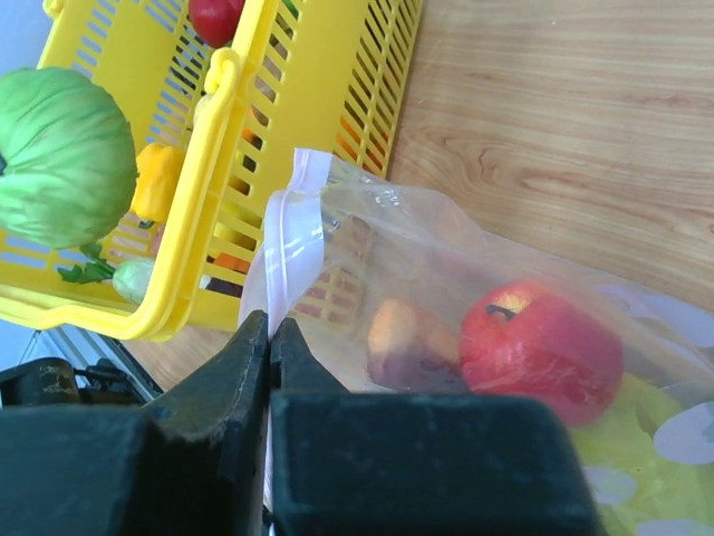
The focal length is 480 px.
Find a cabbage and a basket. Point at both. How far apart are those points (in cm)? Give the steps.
Cabbage: pixel (48, 117), depth: about 25.0 cm
Basket: pixel (325, 50), depth: about 34.0 cm
Offset in the image plane: about 16.9 cm
Depth offset = 34.0 - 25.0 = 9.0 cm
Total distance = sqrt(offset in the image plane^2 + depth offset^2) = sqrt(16.9^2 + 9.0^2) = 19.1 cm
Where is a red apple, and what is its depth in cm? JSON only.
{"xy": [541, 352], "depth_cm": 23.8}
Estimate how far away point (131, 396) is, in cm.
58.8
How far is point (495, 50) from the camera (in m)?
0.437
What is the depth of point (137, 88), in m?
0.539
